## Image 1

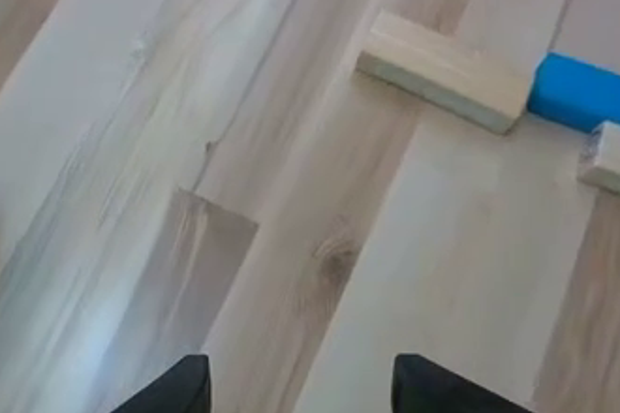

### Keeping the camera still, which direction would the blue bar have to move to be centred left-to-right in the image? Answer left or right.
left

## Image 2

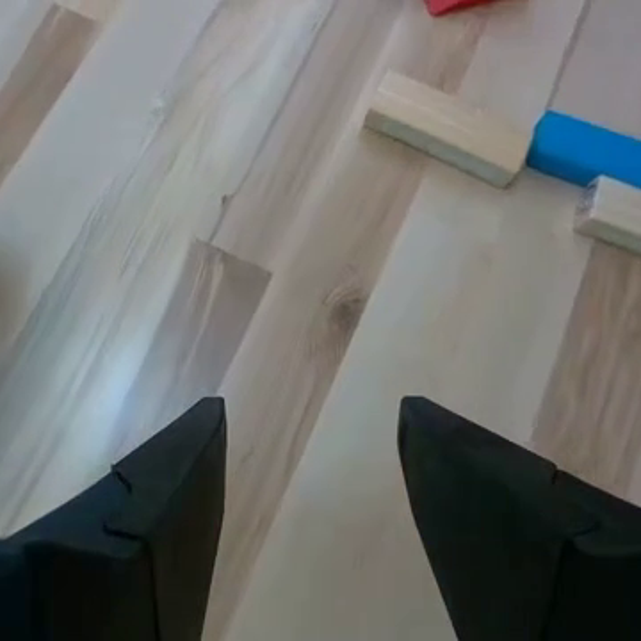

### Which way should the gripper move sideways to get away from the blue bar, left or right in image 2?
left

